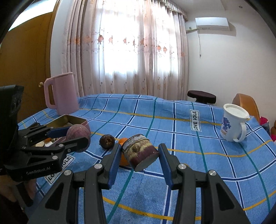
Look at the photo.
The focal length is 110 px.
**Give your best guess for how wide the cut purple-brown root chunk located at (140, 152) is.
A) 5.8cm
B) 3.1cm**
B

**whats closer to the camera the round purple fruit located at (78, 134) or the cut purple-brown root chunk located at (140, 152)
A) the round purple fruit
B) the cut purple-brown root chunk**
B

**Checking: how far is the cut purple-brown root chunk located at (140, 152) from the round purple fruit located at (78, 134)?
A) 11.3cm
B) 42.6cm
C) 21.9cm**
A

